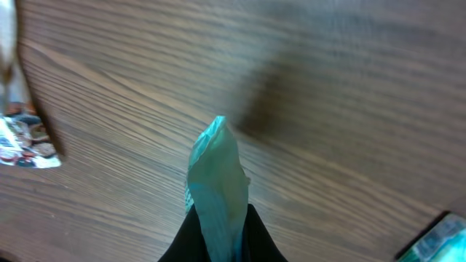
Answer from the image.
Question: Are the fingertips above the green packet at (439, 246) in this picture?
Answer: Yes

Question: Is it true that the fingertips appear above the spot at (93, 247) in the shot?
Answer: Yes

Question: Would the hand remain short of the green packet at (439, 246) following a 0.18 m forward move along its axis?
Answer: No

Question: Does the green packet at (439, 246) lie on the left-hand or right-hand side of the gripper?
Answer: right

